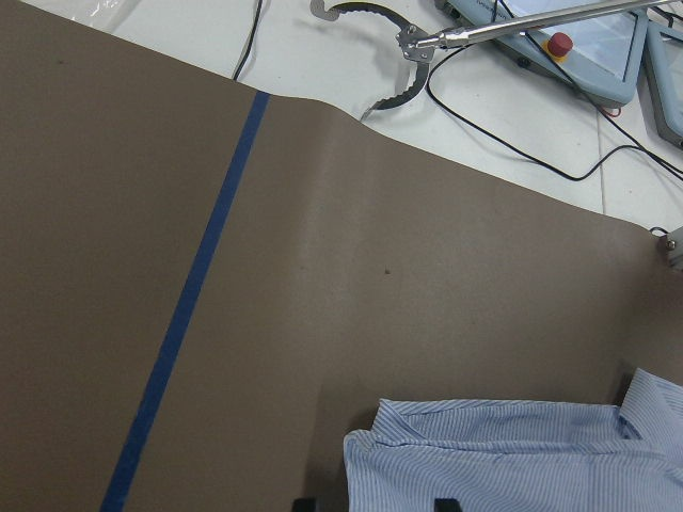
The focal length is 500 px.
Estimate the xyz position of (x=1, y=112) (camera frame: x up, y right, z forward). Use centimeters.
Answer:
(9.2, -21.5, 31.1)

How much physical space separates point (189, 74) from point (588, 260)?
34.6 cm

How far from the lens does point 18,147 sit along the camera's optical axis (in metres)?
0.305

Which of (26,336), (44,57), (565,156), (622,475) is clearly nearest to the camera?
(26,336)

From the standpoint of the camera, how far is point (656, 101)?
686mm

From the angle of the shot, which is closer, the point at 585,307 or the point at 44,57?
the point at 44,57

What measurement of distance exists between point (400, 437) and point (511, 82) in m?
0.509

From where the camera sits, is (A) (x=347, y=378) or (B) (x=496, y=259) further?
(B) (x=496, y=259)

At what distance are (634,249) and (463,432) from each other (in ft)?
0.783

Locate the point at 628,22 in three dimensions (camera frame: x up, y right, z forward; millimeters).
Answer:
(340, 412, 711)

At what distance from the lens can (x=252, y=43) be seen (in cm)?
53.3

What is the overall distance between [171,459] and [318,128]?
0.247m

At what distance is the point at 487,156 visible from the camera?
56.9 centimetres

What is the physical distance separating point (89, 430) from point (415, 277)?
22.0cm

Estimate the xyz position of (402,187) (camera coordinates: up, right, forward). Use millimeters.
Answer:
(55, 47, 380)

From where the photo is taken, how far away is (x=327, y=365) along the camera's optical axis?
307mm

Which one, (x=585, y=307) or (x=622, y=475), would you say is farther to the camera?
(x=585, y=307)

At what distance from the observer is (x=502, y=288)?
0.370m

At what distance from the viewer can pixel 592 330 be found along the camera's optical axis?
37.9 cm

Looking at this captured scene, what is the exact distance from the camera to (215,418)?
27.6 cm

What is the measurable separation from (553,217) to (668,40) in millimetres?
536

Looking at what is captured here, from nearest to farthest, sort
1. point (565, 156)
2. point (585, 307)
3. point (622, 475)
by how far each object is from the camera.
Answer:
point (622, 475) < point (585, 307) < point (565, 156)

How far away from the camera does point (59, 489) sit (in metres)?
0.242
